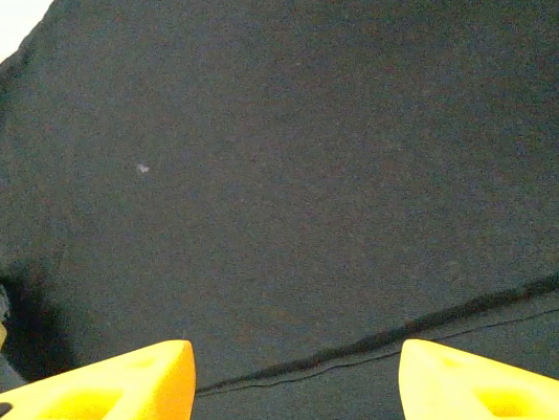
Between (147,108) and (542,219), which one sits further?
(147,108)

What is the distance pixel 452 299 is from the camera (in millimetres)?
166

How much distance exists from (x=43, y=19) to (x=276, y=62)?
7.85 inches

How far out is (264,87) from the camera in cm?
19.5

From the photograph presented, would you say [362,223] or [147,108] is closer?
[362,223]

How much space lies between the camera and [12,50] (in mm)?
318

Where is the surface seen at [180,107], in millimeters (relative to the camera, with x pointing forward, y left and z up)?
(229, 55, 57)

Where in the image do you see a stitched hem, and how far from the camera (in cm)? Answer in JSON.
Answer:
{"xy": [427, 324], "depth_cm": 17.4}

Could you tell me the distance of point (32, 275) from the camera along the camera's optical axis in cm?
37.8

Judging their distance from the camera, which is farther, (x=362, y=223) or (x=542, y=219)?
(x=362, y=223)

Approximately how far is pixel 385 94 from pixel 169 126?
0.426 feet

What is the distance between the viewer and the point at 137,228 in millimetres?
275

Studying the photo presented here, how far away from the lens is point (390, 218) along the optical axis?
173 mm

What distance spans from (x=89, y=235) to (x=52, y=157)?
66 mm

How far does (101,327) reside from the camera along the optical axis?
329mm

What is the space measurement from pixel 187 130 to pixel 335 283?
116 mm

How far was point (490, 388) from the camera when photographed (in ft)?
0.23

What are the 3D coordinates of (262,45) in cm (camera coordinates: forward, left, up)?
(19.1, 0.8, 7.7)
